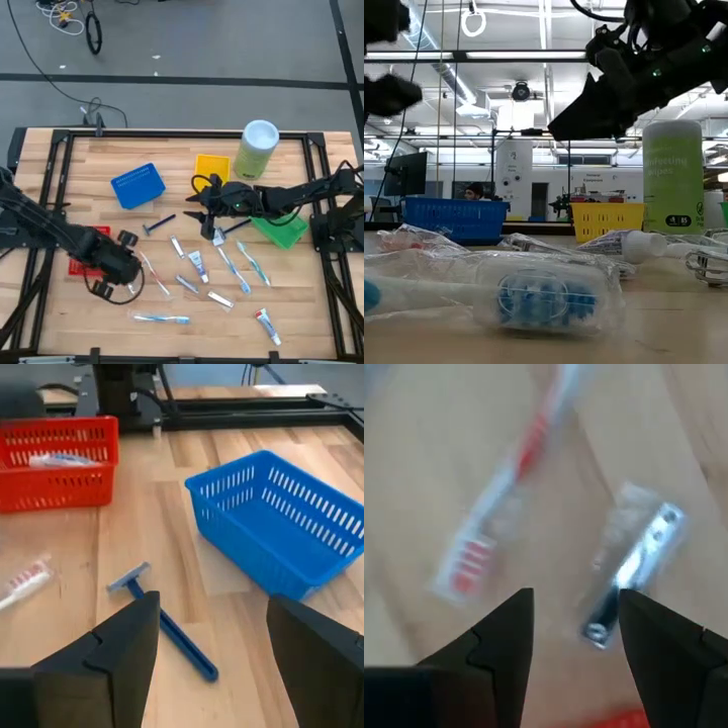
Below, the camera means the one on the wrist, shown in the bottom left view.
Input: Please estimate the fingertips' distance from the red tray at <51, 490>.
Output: 0.281 m
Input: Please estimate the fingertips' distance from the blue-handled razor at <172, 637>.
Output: 0.150 m
